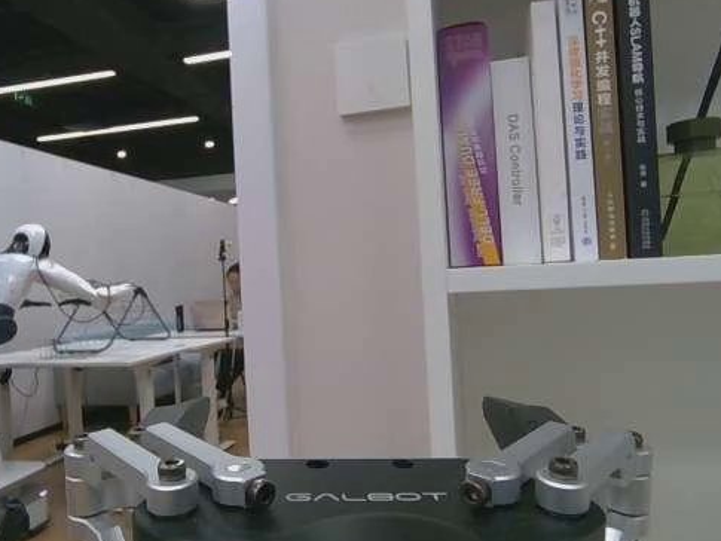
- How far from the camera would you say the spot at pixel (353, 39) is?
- Depth: 71.2 centimetres.
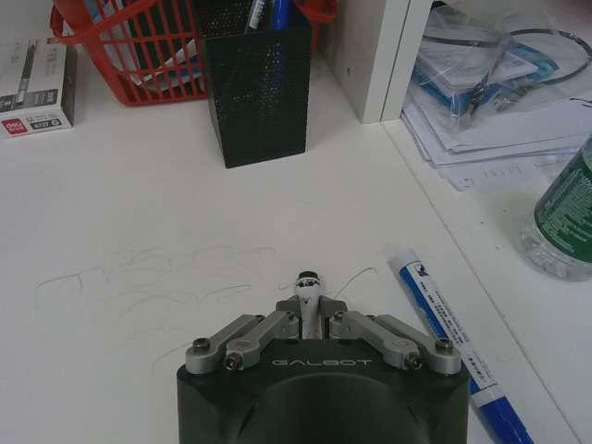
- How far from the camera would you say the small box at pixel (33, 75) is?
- Depth: 35.1 centimetres.
